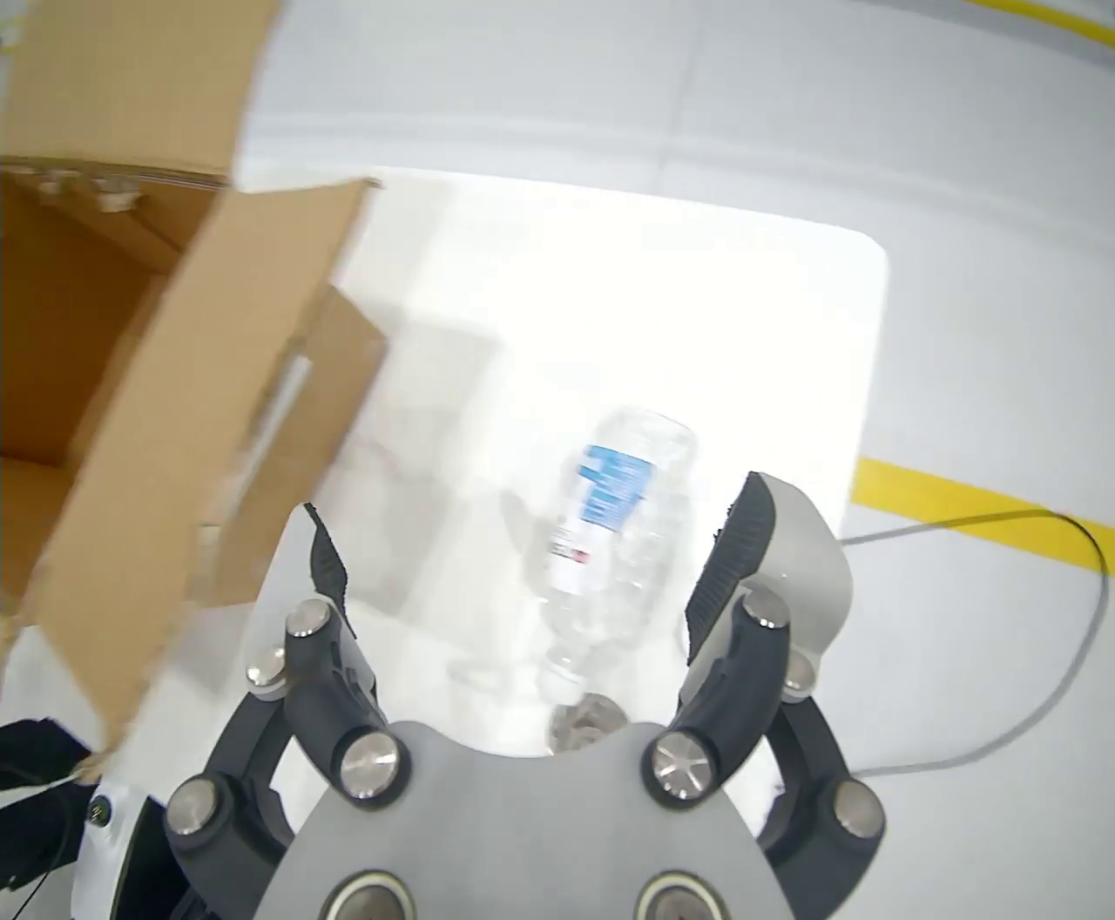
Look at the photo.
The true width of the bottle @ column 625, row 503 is seven centimetres.
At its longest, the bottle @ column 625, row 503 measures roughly eighteen centimetres.
